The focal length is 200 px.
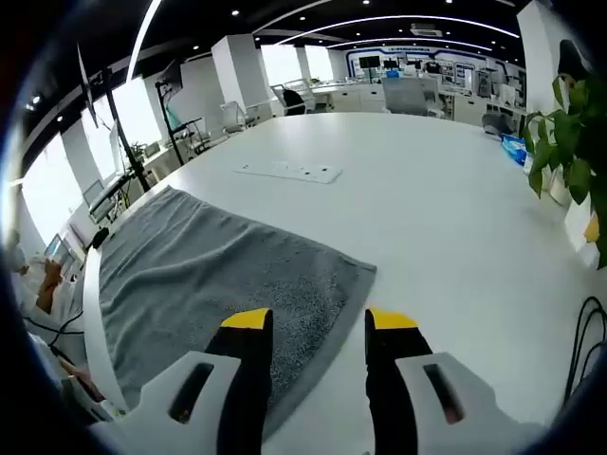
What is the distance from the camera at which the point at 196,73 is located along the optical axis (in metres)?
3.210

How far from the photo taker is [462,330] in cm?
11.8

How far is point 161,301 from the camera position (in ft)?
0.639

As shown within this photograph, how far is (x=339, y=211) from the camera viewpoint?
27.1 centimetres

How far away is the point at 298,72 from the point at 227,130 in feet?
12.144

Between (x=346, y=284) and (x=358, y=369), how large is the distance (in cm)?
8.2

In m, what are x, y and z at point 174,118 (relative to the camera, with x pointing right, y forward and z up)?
(-1.325, 1.397, 0.988)

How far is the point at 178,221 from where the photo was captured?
13.46 inches

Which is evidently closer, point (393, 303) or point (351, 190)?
point (393, 303)

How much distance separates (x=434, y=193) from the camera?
0.261m

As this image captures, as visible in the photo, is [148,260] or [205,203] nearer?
[148,260]

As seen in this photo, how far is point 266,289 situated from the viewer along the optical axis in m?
0.195

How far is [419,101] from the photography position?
1620 mm

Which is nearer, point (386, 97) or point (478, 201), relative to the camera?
point (478, 201)

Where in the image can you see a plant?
[569, 123]

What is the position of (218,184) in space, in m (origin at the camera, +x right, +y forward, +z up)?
(-0.228, 0.440, 0.090)

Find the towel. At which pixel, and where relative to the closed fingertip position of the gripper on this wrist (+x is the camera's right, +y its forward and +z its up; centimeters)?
[209, 275], offset (-14.1, 9.3, -1.2)

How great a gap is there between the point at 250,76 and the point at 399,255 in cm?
477.7

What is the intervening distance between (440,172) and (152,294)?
51.0 centimetres

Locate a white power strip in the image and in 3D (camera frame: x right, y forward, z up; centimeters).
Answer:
[289, 171], at (-4.8, 40.6, 10.5)
